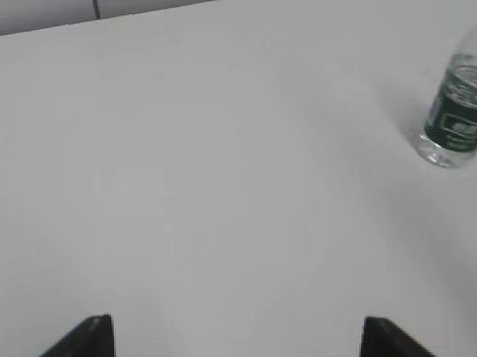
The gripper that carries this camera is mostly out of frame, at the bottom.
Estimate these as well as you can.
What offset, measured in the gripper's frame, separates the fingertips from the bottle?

Right: 216 mm; up: 20 mm; forward: 364 mm

